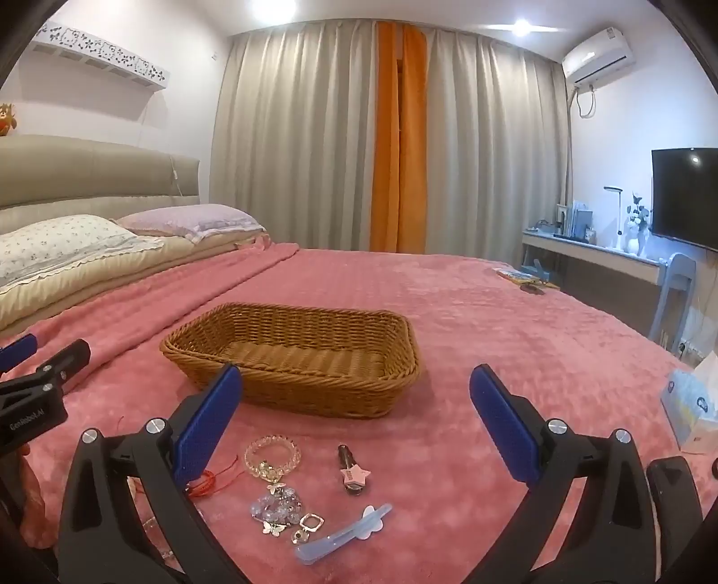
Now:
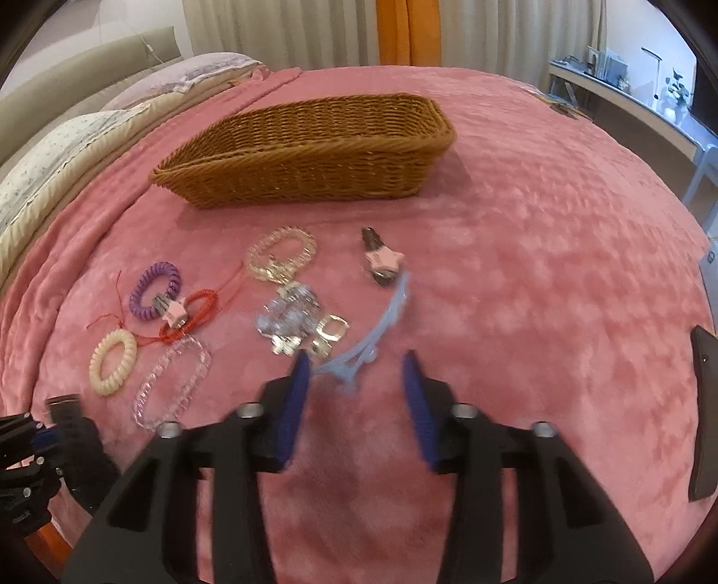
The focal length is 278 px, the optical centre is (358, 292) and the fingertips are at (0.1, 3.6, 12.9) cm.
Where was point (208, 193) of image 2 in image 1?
[209, 381]
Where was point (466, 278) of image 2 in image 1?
[420, 490]
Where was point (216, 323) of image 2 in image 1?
[214, 499]
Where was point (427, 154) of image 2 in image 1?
[397, 390]
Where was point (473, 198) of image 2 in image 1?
[434, 417]
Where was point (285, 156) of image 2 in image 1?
[281, 380]
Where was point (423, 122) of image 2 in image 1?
[397, 347]
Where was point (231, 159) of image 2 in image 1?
[235, 368]
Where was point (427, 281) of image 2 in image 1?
[388, 493]
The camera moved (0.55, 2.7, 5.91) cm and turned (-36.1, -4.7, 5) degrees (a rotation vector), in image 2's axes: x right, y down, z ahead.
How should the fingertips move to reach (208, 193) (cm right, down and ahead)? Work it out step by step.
Same point in image 1: (209, 381)
Lens distortion: too large to triangulate
Depth ≈ 22.0 cm
Right of the camera ≈ -14.0 cm
Down from the camera ≈ -9.2 cm
Offset = (right, down, depth) - fingertips = (-14.0, -9.2, 22.0) - (0.1, 3.6, 12.9) = (-14.1, -12.8, 9.1) cm
Would closing now pinch that exact spot? no
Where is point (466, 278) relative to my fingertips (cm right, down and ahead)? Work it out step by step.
Same point in image 1: (420, 490)
Lens distortion: too large to triangulate
Depth ≈ 16.1 cm
Right of the camera ≈ 6.6 cm
Down from the camera ≈ -0.8 cm
Offset = (right, down, depth) - fingertips = (6.6, -0.8, 16.1) - (0.1, 3.6, 12.9) = (6.5, -4.4, 3.2) cm
Would closing now pinch that exact spot? no
